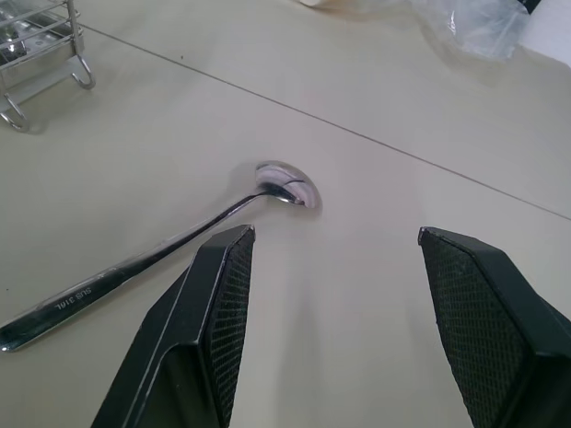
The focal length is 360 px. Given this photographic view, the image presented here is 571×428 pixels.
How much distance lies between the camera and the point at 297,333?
6.59 inches

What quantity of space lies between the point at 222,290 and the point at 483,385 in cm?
5.2

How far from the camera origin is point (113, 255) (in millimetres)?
169

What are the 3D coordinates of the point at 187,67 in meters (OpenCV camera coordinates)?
(-0.078, -0.117, 0.287)

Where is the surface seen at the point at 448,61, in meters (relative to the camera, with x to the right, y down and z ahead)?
(0.211, -0.197, 0.467)

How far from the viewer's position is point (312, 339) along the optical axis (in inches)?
6.58

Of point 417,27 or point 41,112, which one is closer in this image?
point 41,112

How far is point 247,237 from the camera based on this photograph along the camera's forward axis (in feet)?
0.314

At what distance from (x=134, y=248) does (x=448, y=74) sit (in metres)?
0.431

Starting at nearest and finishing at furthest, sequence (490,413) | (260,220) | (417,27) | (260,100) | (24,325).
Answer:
1. (490,413)
2. (24,325)
3. (260,220)
4. (260,100)
5. (417,27)

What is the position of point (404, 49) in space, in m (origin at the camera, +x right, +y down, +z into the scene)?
(0.148, -0.205, 0.451)

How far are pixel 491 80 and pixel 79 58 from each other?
0.472 metres

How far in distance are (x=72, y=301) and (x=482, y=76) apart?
516 mm

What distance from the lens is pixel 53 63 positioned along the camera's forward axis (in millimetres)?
213

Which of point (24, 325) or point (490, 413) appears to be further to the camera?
point (24, 325)

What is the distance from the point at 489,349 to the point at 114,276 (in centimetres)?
14.7

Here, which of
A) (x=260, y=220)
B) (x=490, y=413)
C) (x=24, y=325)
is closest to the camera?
(x=490, y=413)

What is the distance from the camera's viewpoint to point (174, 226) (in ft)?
0.615

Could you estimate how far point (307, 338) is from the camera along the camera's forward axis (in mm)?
167

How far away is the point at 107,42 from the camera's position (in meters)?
0.273

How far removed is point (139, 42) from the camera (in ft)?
0.938

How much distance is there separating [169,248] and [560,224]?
31.6 cm
